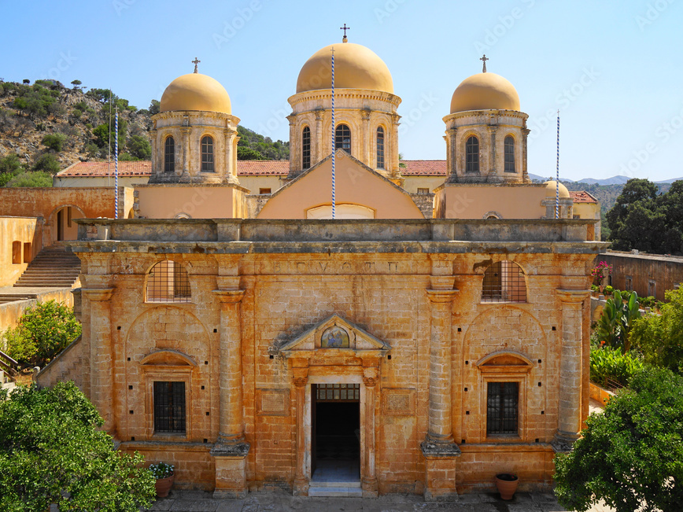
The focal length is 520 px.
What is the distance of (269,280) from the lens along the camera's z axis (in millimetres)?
12724

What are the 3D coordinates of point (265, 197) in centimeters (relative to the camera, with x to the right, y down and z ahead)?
(-337, -259, 2293)

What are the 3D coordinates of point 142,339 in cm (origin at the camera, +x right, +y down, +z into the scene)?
(-499, 209, 1288)

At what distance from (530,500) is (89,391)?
1135 centimetres

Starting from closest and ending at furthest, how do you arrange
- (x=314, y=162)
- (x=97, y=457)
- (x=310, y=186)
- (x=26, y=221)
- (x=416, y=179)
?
(x=97, y=457) → (x=310, y=186) → (x=314, y=162) → (x=26, y=221) → (x=416, y=179)

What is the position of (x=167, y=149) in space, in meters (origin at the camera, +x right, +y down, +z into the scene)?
(-7.82, -4.76, 23.11)

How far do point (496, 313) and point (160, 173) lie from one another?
1659 cm

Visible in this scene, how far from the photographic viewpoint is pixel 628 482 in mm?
9226

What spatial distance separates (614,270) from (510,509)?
27.3 meters

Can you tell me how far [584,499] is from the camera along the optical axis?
31.4ft

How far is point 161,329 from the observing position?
12879mm

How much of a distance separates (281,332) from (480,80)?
15.8m

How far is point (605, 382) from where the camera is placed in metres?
19.7

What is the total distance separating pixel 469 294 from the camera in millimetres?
12644

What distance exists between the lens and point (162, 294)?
15.4 meters

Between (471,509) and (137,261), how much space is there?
9.91 meters

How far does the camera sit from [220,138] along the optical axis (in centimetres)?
2306

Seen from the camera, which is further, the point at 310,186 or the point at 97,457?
the point at 310,186

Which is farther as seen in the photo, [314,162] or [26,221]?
[26,221]

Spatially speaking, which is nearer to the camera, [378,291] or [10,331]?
[378,291]

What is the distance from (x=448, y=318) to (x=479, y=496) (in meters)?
4.35

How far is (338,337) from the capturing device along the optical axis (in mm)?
12531

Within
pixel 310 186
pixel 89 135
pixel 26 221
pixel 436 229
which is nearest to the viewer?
pixel 436 229
